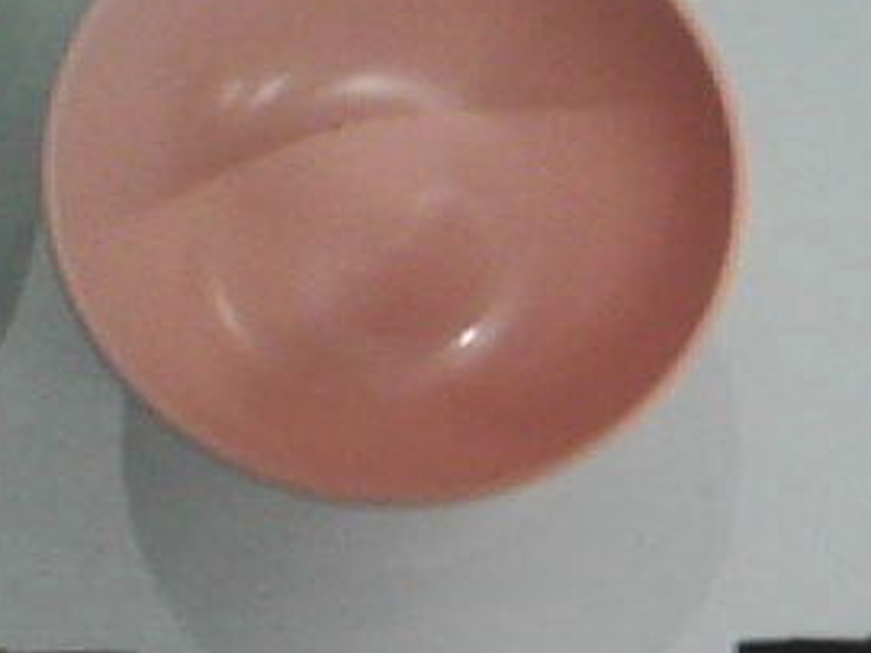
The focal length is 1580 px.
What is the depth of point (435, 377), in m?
0.339
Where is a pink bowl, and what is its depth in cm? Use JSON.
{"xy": [393, 149], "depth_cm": 35.5}
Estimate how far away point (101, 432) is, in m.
0.346
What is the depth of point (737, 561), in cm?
34.9
